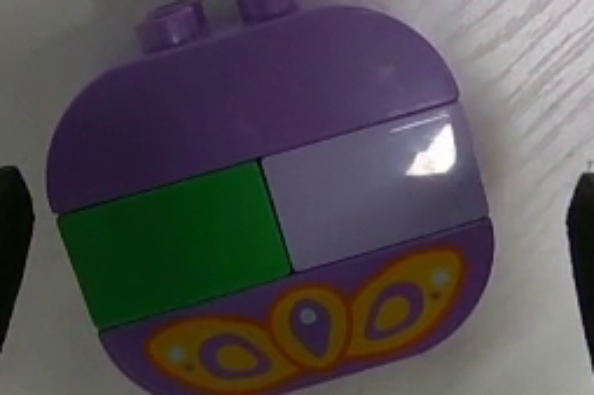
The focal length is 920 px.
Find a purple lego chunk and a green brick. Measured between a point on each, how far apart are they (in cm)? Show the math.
Purple lego chunk: at (396, 181), depth ~ 14.1 cm
Green brick: at (188, 241), depth ~ 14.0 cm
Offset in the image plane ~ 3.3 cm
Depth offset = 14.1 - 14.0 = 0.1 cm
Straight-line distance = sqrt(offset in the image plane**2 + depth offset**2) = sqrt(3.3**2 + 0.1**2) = 3.3 cm
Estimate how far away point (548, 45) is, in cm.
17.1
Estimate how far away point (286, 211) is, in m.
0.140
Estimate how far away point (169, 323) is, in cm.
14.2
